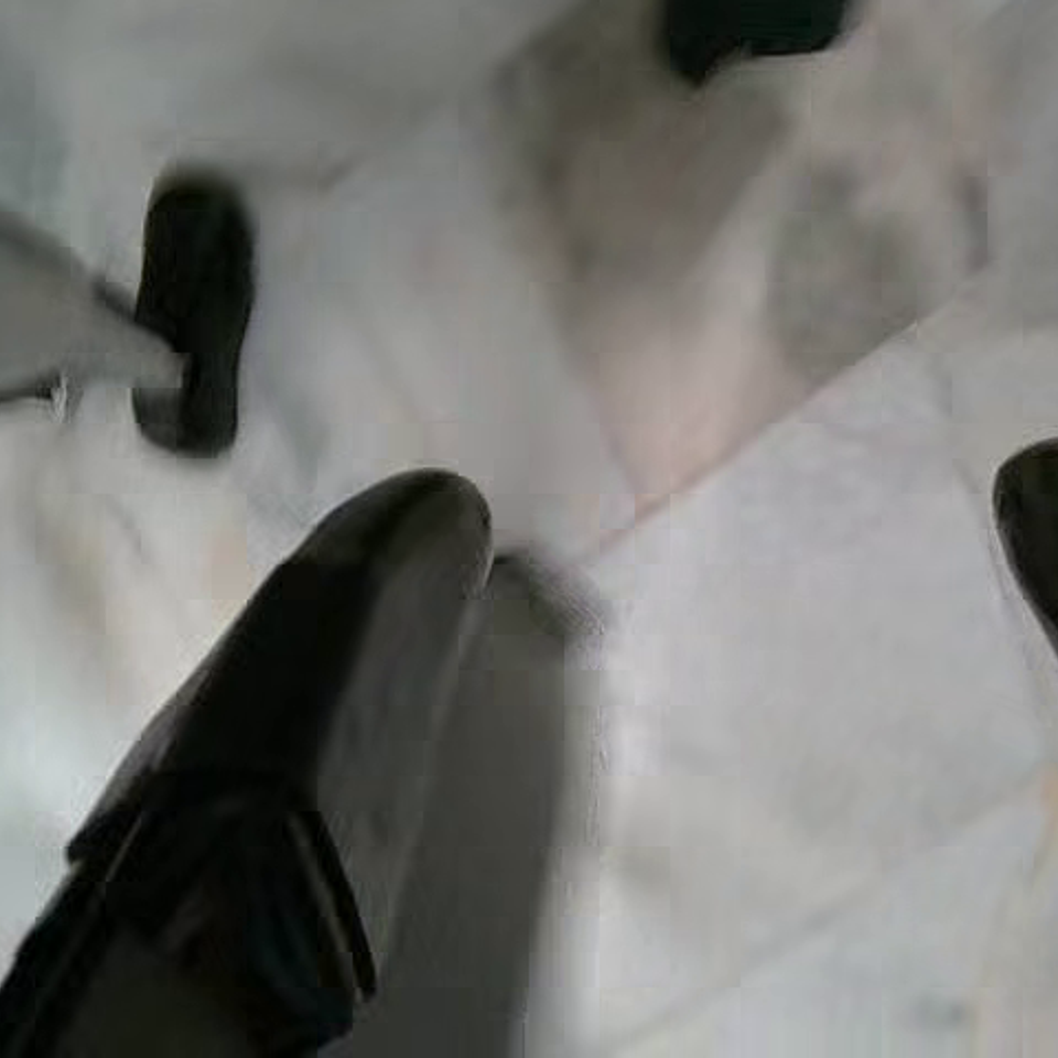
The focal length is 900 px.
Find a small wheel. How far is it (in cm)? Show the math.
Pixel: (199, 285)
Endpoints: (176, 452), (210, 176)
Apparent span = sqrt((210 - 176)^2 + (452 - 176)^2) = 278 px
Real span: about 18.3 cm
Distance from the camera = focal length * real span / apparent span = 900 * 18.3 / 278 = 59.2 cm
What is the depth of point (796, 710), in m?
0.655
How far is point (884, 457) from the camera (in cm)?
63.3
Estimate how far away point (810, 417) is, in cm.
62.9
